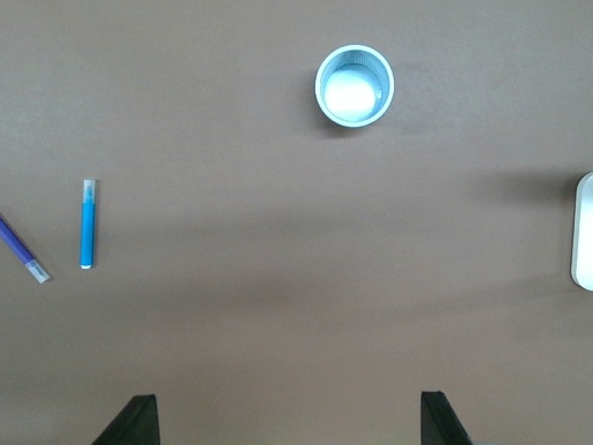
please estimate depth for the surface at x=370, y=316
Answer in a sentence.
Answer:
The z-distance from the camera to the surface at x=370, y=316 is 0.651 m.
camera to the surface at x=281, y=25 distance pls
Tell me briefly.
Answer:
The scene depth at the surface at x=281, y=25 is 0.593 m.
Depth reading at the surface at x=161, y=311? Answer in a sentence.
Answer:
From where the picture was taken, the surface at x=161, y=311 is about 0.678 m away.
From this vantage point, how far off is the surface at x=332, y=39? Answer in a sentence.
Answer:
From the viewpoint of this photo, the surface at x=332, y=39 is 0.591 m away.
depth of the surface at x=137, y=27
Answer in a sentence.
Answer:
The distance from the camera to the surface at x=137, y=27 is 0.609 m.
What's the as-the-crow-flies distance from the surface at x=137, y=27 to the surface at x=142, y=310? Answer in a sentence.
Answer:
In the real scene, the surface at x=137, y=27 and the surface at x=142, y=310 are separated by 0.400 m, point to point.
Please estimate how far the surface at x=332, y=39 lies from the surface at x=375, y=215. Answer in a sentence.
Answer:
A string stretched from the surface at x=332, y=39 to the surface at x=375, y=215 would measure 0.241 m.
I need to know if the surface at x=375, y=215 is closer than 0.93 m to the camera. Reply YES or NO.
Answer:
YES
